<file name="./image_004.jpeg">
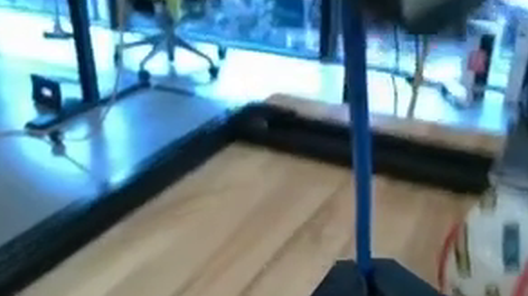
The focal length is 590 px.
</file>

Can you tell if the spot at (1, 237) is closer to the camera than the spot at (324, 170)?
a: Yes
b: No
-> b
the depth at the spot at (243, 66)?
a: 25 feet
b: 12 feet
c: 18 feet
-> b
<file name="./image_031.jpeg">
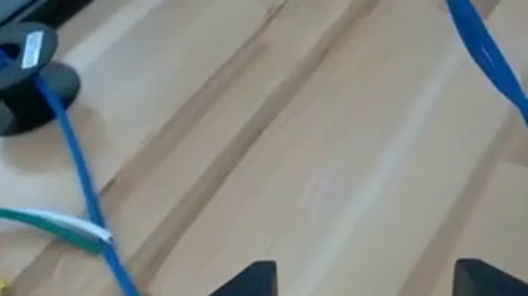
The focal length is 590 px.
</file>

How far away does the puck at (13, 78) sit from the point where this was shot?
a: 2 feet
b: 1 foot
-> b
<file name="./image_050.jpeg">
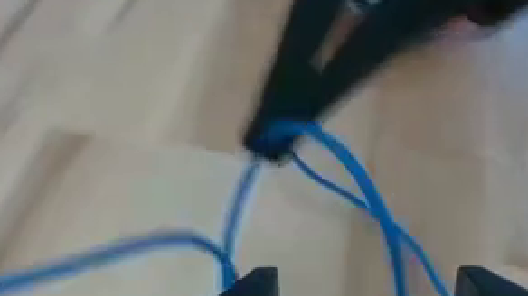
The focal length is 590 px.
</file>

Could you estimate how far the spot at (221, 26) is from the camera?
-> 1 foot.
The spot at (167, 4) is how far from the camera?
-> 1 foot.
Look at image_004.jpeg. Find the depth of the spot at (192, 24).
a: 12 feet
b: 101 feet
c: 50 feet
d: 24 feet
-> a
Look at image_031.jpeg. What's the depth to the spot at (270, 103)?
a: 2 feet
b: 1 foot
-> b
